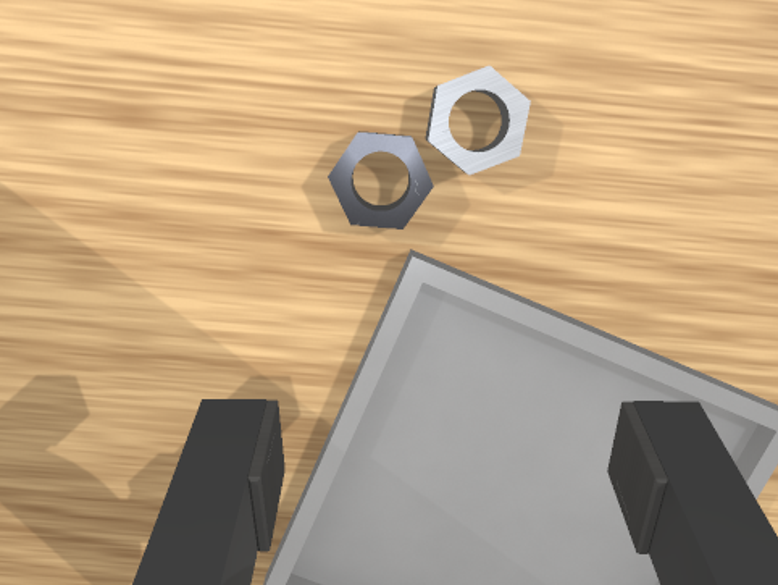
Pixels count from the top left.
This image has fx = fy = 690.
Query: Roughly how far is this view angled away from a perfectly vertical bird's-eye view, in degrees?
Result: 14°
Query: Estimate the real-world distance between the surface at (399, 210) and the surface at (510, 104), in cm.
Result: 5.2 cm
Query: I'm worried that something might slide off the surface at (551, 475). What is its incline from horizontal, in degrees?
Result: 0°
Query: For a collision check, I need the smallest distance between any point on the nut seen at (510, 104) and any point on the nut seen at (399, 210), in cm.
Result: 0.4 cm
